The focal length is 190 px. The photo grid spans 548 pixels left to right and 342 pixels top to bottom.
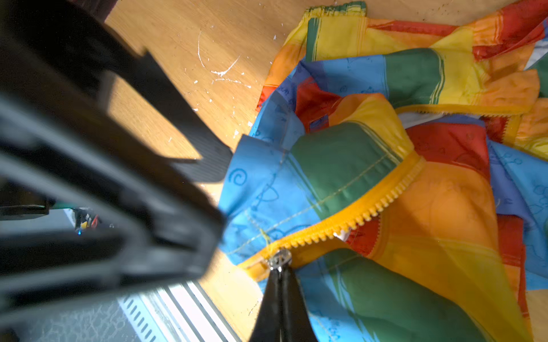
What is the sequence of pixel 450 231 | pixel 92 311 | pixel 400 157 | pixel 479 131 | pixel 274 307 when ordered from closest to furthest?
pixel 274 307 → pixel 400 157 → pixel 450 231 → pixel 479 131 → pixel 92 311

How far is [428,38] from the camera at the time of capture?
229 mm

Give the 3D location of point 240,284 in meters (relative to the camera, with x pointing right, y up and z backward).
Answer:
(-0.056, -0.156, -0.277)

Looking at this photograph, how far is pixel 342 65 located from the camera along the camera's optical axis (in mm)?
207

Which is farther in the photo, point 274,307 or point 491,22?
point 491,22

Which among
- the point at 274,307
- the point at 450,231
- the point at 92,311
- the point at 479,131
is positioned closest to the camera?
the point at 274,307

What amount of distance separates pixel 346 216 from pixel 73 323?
546mm

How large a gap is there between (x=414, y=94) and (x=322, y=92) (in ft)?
0.313

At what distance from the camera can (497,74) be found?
190mm

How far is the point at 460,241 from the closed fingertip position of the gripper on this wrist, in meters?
0.127

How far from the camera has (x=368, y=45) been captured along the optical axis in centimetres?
23.8

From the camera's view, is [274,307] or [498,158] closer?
[274,307]

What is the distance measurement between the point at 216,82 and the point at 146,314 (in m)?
0.376

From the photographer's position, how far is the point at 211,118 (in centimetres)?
31.6

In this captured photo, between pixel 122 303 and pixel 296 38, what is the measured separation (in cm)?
49.1

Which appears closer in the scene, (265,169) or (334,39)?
(265,169)

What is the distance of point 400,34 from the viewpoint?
0.234m

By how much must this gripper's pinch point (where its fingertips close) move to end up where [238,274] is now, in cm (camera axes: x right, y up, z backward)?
(-5.9, -9.4, -18.5)

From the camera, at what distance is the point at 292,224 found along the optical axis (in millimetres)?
88

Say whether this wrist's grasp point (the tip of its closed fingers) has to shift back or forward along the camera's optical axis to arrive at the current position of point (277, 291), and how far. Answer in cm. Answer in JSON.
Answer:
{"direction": "back", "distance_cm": 1.8}

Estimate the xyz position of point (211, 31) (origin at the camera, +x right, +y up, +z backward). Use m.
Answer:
(-0.117, 0.223, -0.333)

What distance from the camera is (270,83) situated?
284 millimetres

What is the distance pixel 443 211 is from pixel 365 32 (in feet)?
0.706

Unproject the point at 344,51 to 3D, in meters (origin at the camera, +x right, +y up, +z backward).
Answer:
(0.081, 0.138, -0.239)

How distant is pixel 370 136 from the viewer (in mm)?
103

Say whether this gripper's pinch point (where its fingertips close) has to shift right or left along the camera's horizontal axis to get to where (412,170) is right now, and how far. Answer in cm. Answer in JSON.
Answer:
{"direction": "right", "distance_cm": 6.9}

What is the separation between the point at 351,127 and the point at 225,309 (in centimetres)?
30.0
